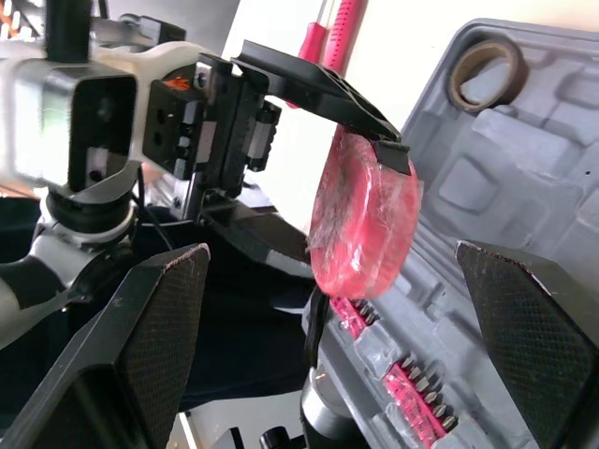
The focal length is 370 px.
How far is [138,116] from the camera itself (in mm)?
149

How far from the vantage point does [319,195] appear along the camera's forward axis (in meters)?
0.148

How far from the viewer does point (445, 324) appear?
0.683 feet

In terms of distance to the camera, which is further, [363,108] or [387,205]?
[363,108]

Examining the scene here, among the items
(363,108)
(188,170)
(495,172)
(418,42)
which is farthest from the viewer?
(418,42)

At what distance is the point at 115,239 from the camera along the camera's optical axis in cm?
31.1

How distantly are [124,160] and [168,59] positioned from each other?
4.7 cm

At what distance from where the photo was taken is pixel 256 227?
16.5 centimetres

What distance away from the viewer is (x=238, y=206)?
182 millimetres

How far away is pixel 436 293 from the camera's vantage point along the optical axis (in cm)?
21.6

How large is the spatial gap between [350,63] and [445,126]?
0.147 meters

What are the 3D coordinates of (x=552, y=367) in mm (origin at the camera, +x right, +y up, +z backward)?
(43, -25, -62)

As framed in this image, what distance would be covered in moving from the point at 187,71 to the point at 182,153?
0.040m

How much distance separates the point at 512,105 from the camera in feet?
0.636

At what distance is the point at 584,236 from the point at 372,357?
0.142m

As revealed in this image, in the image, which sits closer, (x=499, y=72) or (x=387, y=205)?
(x=387, y=205)

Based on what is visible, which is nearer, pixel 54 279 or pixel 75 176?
pixel 75 176

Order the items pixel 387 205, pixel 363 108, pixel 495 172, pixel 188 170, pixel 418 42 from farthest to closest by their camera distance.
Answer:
pixel 418 42 > pixel 495 172 > pixel 188 170 > pixel 363 108 > pixel 387 205

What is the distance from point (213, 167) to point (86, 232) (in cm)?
18.2

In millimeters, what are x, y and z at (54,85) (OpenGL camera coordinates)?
(-70, 40, -104)

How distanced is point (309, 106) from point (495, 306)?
0.303 ft

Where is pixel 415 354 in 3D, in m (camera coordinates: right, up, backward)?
(0.070, -0.080, -0.223)

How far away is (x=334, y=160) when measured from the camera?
0.464ft
